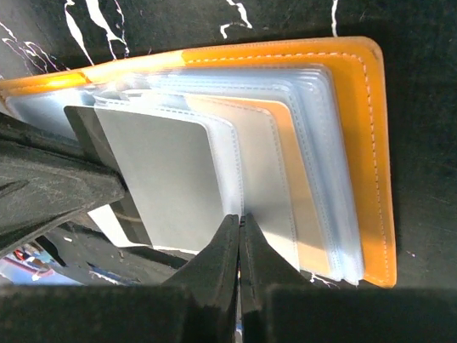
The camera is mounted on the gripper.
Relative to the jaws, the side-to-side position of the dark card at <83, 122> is 58 mm to the left.
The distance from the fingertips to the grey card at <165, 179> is 34 mm.
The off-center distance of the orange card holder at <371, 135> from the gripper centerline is 35 mm to the right.
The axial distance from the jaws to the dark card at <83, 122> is 22 mm.
